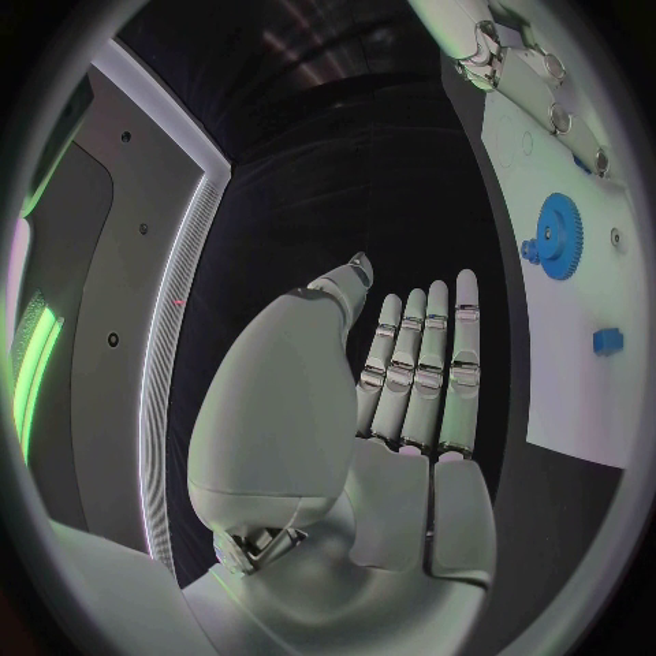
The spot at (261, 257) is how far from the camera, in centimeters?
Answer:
87.4 centimetres
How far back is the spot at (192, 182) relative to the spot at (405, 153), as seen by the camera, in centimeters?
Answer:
41.5 centimetres
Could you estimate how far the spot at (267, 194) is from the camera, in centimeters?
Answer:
100.6 centimetres
